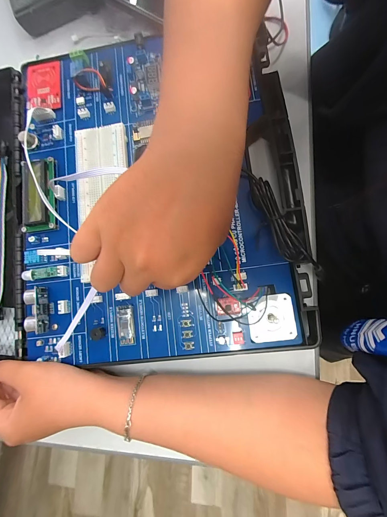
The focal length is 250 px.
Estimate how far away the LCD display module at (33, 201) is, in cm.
26.6
